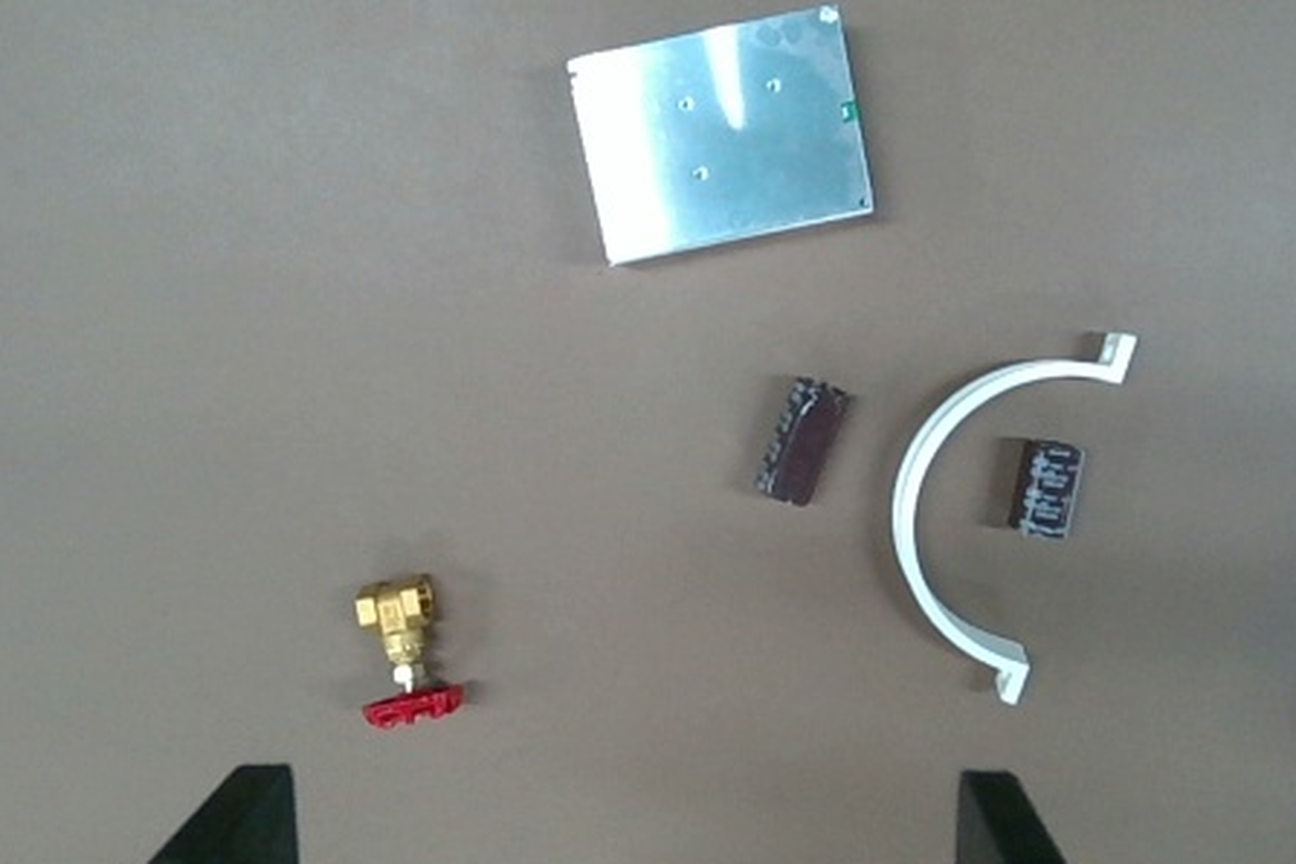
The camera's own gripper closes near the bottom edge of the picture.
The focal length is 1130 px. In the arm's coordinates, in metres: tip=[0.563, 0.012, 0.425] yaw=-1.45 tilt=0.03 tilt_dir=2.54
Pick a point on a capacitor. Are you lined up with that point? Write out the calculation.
Capacitor: at (1045, 488)
Where the gripper would land: (692, 436)
Gap right in the image ≈ 0.178 m
Gap up in the image ≈ -0.026 m
Image right, in the arm's axes = (cos(yaw), sin(yaw)) = (cos(-1.45), sin(-1.45)) = (0.121, -0.993)
Image up, in the arm's axes = (-sin(yaw), cos(yaw)) = (0.993, 0.121)
Move = gap right × image right + gap up × image up = 0.178 × (0.121, -0.993) + (-0.026) × (0.993, 0.121) = (-0.004, -0.180) m
Goal = tip + move = (0.563, 0.012) + (-0.004, -0.180) = (0.559, -0.168) m
Length of the move = √((-0.004)² + (-0.180)²) = 0.180 m
Lined up (within 0.02 m)? 0.180 ≥ 0.02, so no
